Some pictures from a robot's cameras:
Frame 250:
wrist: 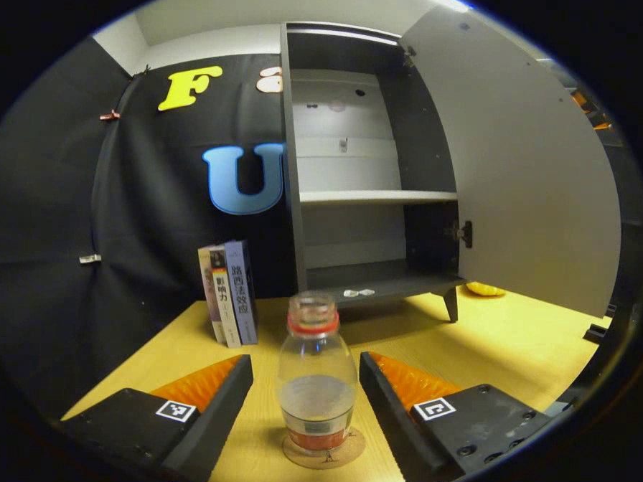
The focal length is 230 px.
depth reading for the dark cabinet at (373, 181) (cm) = 68.9
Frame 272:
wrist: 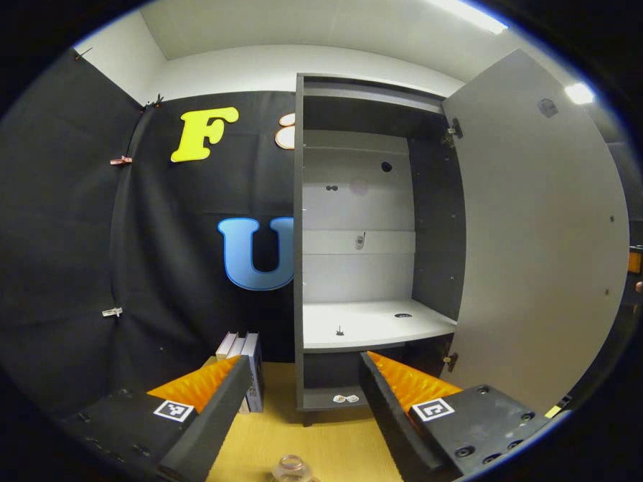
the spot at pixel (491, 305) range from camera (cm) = 33.0
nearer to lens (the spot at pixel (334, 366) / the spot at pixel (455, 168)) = spot at pixel (455, 168)
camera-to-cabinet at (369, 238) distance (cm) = 68.4
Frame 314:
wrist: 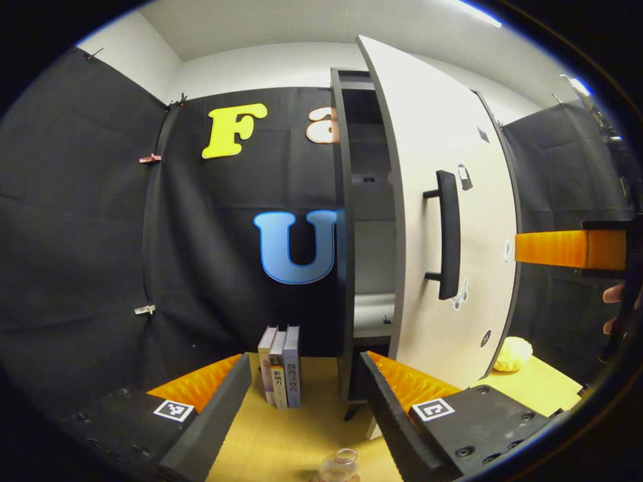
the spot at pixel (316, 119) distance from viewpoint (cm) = 88.1
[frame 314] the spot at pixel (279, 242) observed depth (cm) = 85.2
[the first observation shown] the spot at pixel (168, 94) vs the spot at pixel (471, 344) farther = spot at pixel (168, 94)
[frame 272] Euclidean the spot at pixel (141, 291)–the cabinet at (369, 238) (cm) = 95.1
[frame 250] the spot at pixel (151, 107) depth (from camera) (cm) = 64.3
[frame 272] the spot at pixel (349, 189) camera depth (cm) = 69.3
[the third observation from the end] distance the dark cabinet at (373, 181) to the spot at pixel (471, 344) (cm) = 58.3
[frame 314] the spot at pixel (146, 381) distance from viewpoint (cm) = 58.2
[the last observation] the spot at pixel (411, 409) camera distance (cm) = 6.7
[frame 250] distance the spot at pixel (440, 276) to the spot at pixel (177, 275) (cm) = 88.9
